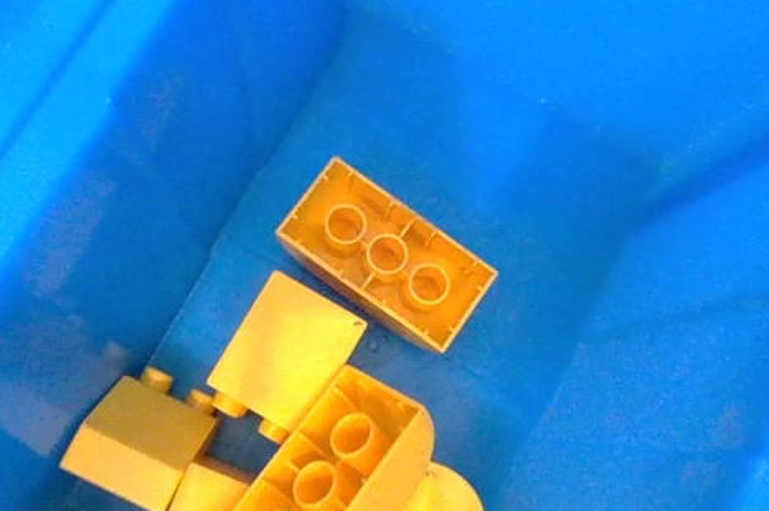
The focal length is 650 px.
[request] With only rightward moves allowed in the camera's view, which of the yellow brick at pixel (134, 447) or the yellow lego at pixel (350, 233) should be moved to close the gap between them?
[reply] the yellow brick
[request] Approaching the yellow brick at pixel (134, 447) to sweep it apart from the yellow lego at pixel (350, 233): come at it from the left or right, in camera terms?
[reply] right
